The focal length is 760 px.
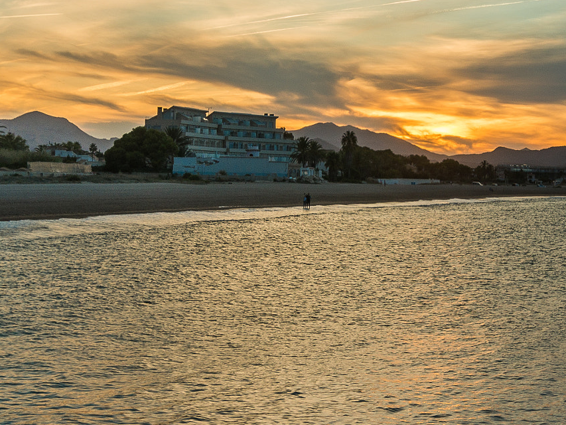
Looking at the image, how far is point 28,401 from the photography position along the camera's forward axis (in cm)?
1369

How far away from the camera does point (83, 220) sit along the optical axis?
57026 millimetres

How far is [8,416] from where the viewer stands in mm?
12888

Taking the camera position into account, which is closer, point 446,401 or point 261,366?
point 446,401

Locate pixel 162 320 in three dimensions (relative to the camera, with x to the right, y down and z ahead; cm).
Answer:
(-309, 285, 2145)

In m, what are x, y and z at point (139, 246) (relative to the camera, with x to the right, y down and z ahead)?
(-7.12, 1.67, 41.08)

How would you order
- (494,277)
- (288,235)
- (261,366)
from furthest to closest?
1. (288,235)
2. (494,277)
3. (261,366)

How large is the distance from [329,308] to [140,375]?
29.6 feet

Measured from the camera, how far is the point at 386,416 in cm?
1280

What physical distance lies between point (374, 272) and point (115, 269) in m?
10.3

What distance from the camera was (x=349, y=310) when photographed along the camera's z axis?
23.2m

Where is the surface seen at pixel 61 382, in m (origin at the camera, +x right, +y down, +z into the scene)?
(-3.89, 3.04, 14.93)

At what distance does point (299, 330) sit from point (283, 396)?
6293mm

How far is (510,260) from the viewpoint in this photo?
38.7 metres

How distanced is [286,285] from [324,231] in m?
26.5

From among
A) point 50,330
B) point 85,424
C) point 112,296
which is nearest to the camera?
point 85,424

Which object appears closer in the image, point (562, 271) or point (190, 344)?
point (190, 344)

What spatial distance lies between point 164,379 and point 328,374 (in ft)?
10.2

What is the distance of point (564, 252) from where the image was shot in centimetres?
4377

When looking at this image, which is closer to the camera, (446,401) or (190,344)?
(446,401)

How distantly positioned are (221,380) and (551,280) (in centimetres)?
1998

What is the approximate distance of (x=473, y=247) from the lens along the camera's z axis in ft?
150

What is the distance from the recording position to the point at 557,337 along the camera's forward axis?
760 inches
